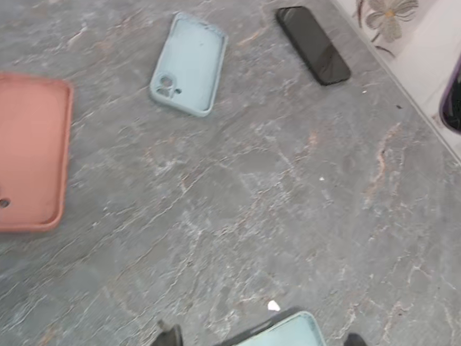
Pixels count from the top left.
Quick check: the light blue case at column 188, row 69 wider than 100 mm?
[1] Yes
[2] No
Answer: [2] No
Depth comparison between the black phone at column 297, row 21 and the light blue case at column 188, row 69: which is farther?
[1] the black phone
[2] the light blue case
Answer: [1] the black phone
